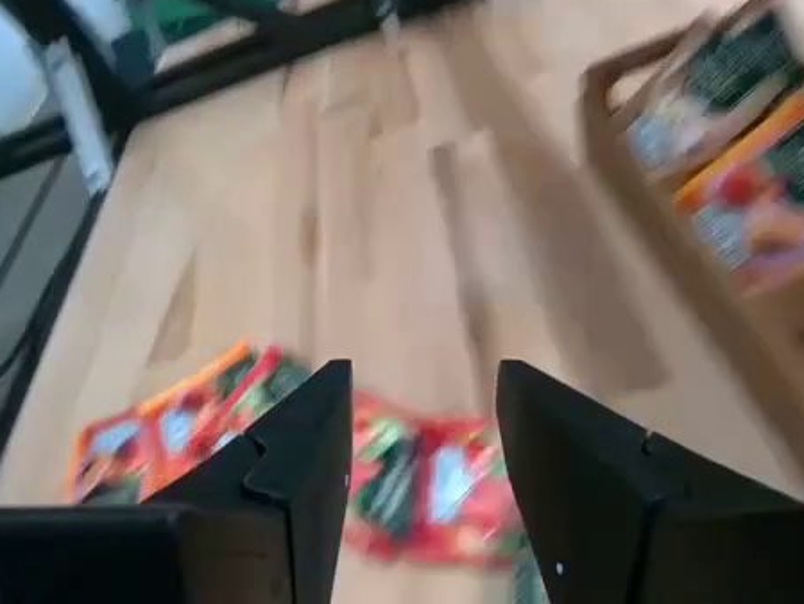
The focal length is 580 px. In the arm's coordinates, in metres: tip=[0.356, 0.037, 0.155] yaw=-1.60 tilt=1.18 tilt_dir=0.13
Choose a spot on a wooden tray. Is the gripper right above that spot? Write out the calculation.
Wooden tray: pixel (801, 388)
Going straight down, the gripper lands: below the picture
Offset right in the picture ≈ 0.096 m
Offset up in the picture ≈ 0.048 m
Picture right, in the arm's axes = (cos(yaw), sin(yaw)) = (cos(-1.60), sin(-1.60)) = (-0.029, -1.000)
Picture up, in the arm's axes = (-sin(yaw), cos(yaw)) = (1.000, -0.029)
Move = offset right × picture right + offset up × picture up = 0.096 × (-0.029, -1.000) + 0.048 × (1.000, -0.029) = (0.045, -0.097) m
Goal = tip + move = (0.356, 0.037) + (0.045, -0.097) = (0.401, -0.060) m
Distance to move = √(0.045² + (-0.097)²) = 0.107 m
Lined up (within 0.02 m)? 0.107 ≥ 0.02, so no
